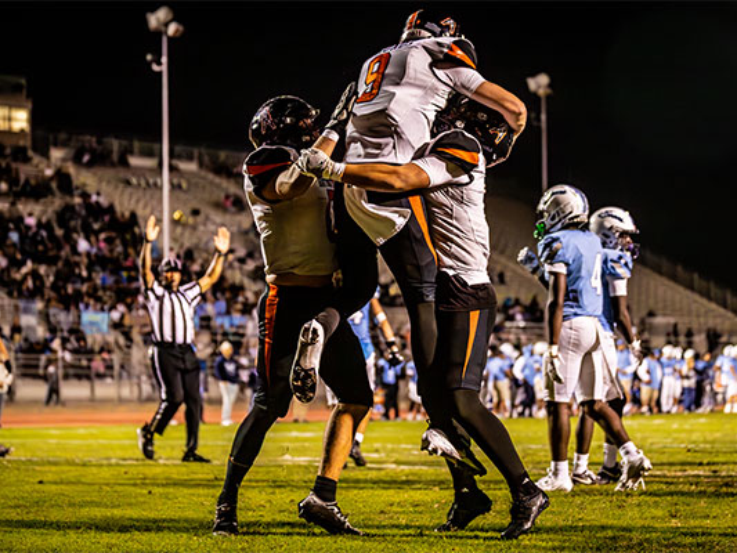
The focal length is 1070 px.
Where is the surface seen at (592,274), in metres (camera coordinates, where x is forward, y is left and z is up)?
(7.85, -1.65, 0.02)

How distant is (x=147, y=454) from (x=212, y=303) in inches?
763

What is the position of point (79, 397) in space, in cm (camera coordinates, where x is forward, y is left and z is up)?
(2584, 695, -291)

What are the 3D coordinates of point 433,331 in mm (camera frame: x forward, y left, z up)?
(5332, -324, -272)

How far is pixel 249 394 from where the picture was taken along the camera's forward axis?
28.4 meters

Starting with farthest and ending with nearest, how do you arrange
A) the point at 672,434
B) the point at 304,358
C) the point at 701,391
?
the point at 701,391, the point at 672,434, the point at 304,358

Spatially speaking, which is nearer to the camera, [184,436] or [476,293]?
[476,293]

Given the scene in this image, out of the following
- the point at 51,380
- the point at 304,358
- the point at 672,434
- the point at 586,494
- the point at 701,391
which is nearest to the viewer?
the point at 304,358

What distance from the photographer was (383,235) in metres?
5.34

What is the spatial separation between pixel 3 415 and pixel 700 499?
19824 mm

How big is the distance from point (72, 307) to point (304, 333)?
944 inches

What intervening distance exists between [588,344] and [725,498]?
4.69ft

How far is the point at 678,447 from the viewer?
1308 centimetres

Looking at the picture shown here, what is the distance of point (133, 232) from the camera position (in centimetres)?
3344

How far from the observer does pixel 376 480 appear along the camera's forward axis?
8719 mm

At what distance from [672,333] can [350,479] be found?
1158 inches

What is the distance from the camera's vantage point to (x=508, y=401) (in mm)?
25523

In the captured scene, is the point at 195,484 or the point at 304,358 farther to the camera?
the point at 195,484

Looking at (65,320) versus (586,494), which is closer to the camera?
(586,494)

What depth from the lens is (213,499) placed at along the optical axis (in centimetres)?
733

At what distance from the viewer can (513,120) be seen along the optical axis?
5.34m

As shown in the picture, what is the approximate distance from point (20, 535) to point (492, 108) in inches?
130

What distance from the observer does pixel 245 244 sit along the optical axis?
37.8 m
